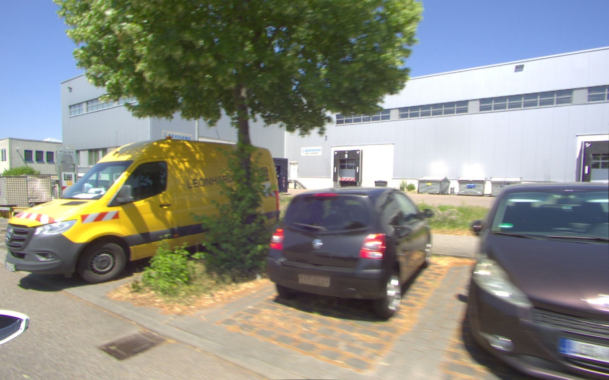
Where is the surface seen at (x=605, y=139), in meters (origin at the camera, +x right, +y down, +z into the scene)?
(22.90, -4.16, 23.72)

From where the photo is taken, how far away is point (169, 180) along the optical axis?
21.0 ft

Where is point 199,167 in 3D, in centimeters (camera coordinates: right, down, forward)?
(-238, -61, 701)

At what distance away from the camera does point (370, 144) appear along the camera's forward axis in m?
34.3

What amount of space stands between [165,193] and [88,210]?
131 cm

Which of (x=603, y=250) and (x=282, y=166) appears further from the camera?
(x=282, y=166)

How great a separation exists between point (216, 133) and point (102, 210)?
27213 millimetres

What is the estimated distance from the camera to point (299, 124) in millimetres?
6369

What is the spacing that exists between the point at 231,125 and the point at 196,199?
2.16 meters

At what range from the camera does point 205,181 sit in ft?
23.3

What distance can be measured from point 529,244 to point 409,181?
30.7 meters

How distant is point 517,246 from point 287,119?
3.90m

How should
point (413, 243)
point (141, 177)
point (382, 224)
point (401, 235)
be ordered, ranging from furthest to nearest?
point (141, 177), point (413, 243), point (401, 235), point (382, 224)

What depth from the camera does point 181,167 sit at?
6.62 meters

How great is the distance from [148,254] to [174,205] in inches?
41.6

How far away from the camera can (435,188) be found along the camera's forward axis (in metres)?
26.9

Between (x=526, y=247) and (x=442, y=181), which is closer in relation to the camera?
(x=526, y=247)

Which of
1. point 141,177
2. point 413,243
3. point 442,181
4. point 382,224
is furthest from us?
point 442,181

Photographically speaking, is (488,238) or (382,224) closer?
(488,238)

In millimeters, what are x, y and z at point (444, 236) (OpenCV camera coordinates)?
(3687, 1018, 8200)

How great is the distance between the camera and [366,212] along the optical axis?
354 cm

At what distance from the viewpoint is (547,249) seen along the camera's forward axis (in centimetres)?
257

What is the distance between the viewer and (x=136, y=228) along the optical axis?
581 centimetres
